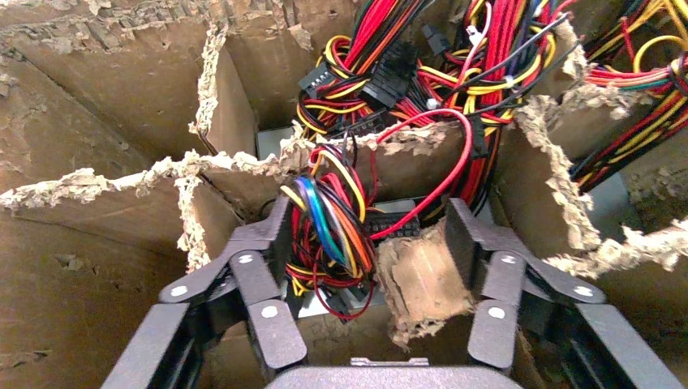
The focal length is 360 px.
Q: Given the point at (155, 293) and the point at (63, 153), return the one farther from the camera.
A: point at (155, 293)
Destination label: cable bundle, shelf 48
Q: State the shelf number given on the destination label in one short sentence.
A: The cable bundle goes on shelf 48.
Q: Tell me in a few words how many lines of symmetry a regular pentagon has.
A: Five lines of symmetry
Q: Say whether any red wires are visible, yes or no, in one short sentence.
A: Yes, red wires are visible.
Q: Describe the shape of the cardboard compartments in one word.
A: Rectangular
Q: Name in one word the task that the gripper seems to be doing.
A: Picking
